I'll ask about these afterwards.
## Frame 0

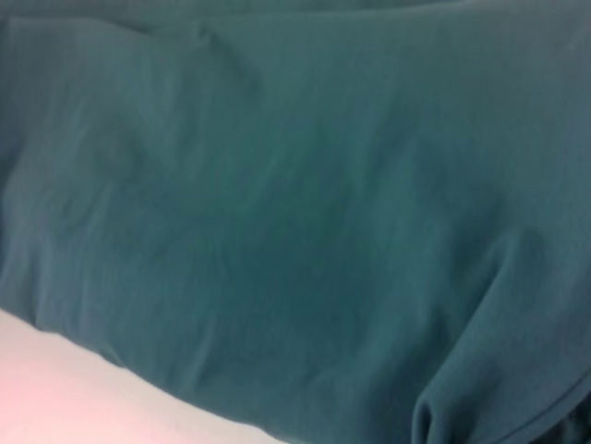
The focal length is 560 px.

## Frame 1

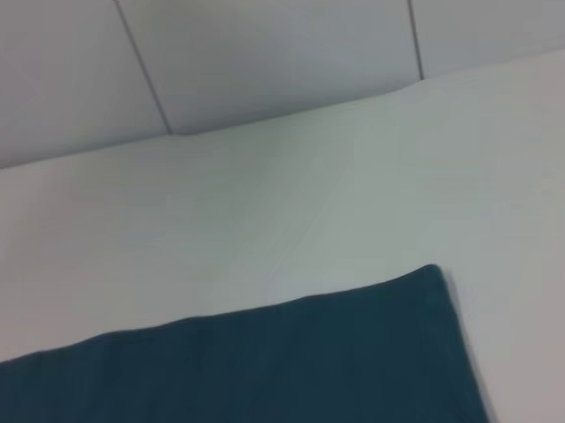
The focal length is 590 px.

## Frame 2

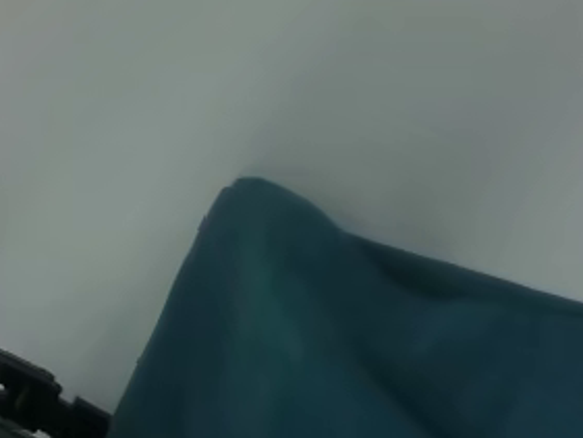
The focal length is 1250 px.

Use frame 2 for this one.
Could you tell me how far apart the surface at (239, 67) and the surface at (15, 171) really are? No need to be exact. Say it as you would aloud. One hundred one millimetres
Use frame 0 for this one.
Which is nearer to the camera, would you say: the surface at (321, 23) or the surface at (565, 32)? The surface at (565, 32)
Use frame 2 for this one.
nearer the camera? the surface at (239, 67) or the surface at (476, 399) The surface at (476, 399)
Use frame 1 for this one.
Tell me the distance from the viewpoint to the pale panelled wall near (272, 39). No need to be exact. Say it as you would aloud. Eight hundred twelve millimetres
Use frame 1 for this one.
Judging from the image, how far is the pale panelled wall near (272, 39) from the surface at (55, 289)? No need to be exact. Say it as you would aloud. Four hundred twenty-nine millimetres
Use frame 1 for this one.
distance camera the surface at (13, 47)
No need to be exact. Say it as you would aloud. Nine hundred thirteen millimetres
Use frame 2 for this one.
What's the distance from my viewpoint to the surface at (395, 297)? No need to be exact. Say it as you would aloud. Four hundred fifteen millimetres
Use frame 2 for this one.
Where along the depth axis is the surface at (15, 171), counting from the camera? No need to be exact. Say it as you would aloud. Five hundred fourteen millimetres
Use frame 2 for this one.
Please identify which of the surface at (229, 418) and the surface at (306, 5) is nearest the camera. The surface at (229, 418)
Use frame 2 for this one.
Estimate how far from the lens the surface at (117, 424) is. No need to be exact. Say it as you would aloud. Four hundred twenty millimetres
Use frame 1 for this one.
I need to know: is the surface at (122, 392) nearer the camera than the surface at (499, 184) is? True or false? True
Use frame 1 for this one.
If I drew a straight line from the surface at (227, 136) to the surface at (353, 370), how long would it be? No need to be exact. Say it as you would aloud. Five hundred twenty-five millimetres
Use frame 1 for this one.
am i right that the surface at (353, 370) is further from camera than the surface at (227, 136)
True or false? False
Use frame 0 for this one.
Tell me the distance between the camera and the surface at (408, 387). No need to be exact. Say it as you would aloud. Two hundred fifteen millimetres
